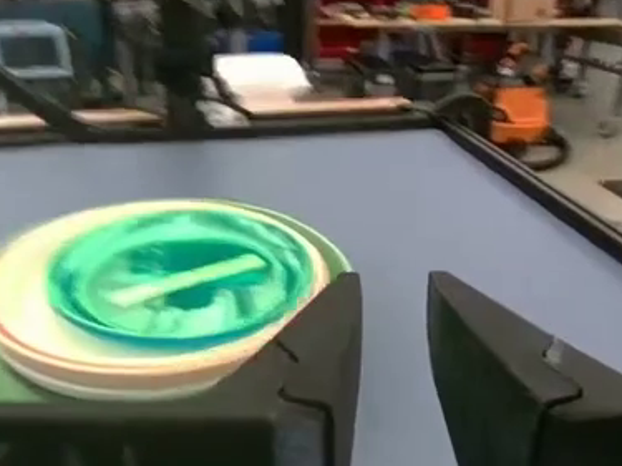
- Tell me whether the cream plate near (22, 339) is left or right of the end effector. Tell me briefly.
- Hmm, left.
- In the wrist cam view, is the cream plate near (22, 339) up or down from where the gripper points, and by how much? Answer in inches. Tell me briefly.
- Move 3.3 inches down.
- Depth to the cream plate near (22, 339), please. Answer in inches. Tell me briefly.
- It's about 9.3 inches away.
